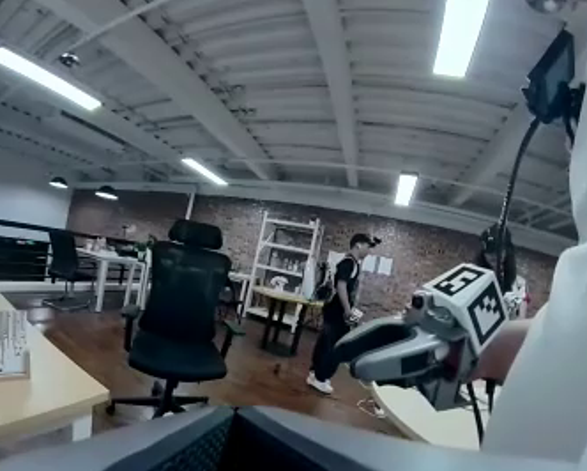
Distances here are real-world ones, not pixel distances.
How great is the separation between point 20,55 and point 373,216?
4.87 metres

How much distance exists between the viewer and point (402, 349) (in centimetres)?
28.0

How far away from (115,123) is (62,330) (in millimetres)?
3049

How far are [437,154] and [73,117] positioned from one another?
4.99 meters

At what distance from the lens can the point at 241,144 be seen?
362.0 centimetres

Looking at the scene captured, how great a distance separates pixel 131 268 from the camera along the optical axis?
3144 millimetres

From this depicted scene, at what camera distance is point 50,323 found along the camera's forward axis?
189.0 centimetres

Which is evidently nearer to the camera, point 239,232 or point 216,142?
point 216,142

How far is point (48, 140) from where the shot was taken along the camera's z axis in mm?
3284

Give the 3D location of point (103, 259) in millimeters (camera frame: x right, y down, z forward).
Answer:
(-2187, 237, 2589)

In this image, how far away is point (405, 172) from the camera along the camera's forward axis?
9.536 feet

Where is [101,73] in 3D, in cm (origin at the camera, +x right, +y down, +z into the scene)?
(-206.1, -197.3, 236.9)

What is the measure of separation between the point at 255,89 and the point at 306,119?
2.529ft

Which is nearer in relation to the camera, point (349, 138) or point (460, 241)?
point (349, 138)

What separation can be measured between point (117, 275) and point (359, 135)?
4.35 m

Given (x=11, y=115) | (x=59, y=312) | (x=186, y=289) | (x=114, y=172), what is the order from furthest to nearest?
(x=114, y=172) > (x=11, y=115) > (x=59, y=312) > (x=186, y=289)

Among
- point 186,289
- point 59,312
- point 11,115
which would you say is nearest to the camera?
point 186,289

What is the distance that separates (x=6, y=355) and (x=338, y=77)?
8.349 ft

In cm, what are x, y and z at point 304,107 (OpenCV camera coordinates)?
(17.4, -148.3, 305.7)

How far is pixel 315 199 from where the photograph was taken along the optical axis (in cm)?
473.7

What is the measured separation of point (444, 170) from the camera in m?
3.77

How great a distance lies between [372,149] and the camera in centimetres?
366.9

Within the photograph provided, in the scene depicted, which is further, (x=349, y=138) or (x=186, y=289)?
(x=349, y=138)
